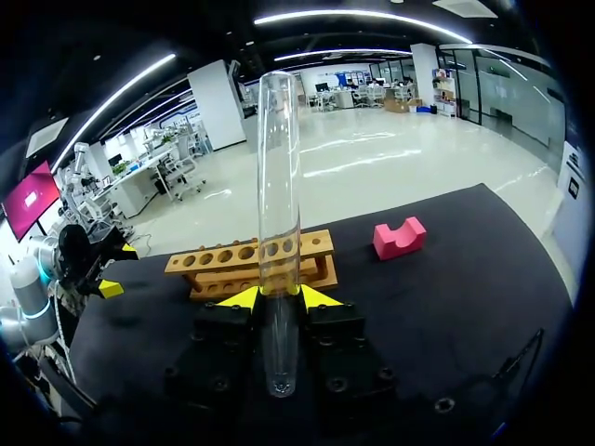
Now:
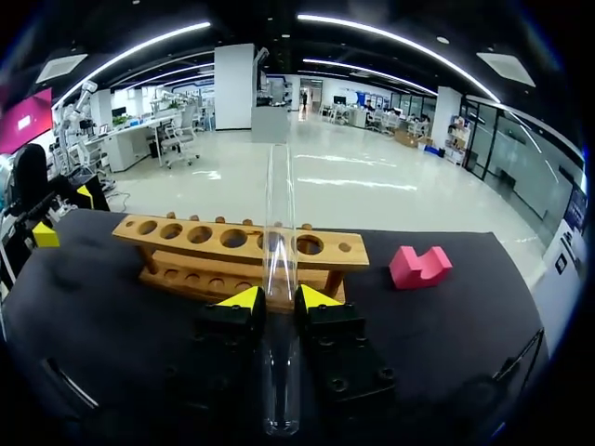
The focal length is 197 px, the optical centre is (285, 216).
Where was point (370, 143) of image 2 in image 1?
[363, 120]
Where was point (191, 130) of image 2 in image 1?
[190, 159]
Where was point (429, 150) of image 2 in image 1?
[421, 110]
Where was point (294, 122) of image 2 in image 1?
[284, 121]
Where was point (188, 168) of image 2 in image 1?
[198, 195]
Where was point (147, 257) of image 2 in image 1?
[192, 281]
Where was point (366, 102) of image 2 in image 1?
[348, 81]
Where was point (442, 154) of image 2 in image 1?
[434, 111]
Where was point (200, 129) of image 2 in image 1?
[198, 154]
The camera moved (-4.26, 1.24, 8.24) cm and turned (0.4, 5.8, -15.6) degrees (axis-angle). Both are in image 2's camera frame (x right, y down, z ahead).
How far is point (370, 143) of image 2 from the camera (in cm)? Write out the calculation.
Same point in image 1: (363, 120)
Lens distortion: too large to triangulate
Depth: about 414.5 cm
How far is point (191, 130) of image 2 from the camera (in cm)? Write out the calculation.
Same point in image 1: (190, 159)
Lens distortion: too large to triangulate
Depth: about 254.8 cm
